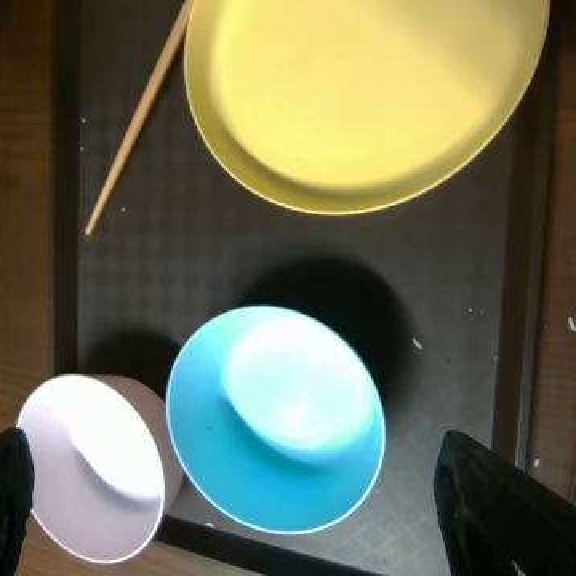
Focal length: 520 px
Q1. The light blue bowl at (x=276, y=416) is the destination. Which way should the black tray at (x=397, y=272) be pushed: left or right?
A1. Left.

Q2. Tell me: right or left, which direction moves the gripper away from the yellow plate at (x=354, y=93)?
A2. Left.

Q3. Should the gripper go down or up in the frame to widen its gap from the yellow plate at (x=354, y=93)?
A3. Down.

